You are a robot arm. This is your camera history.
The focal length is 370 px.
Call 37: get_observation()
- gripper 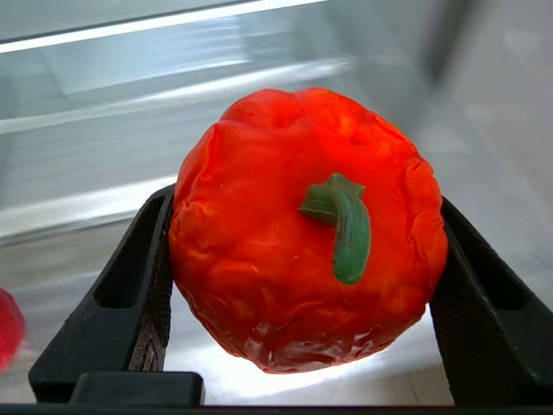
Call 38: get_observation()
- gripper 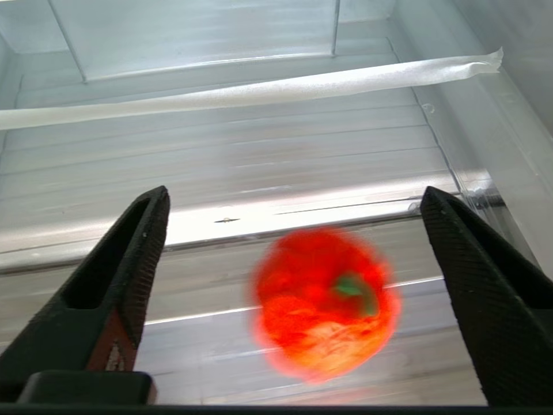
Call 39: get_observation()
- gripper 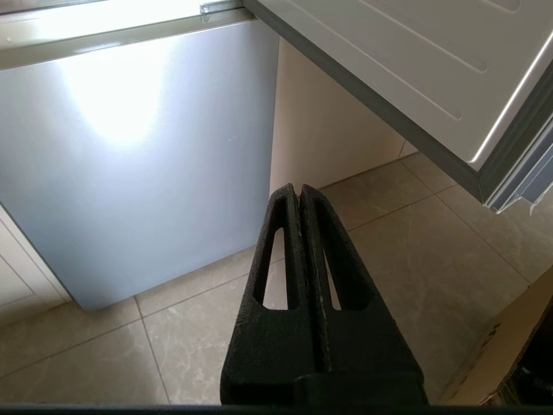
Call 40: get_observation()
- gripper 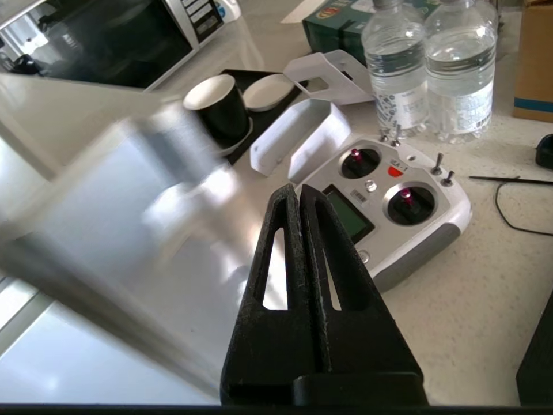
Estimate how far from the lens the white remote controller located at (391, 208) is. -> 14.7 inches
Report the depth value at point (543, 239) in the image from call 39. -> 52.6 inches
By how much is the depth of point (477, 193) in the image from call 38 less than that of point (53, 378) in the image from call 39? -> 26.4 inches
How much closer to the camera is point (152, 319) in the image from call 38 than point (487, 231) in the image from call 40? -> 4.3 inches
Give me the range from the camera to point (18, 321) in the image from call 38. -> 10.9 inches
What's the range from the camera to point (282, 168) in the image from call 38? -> 11.3 inches
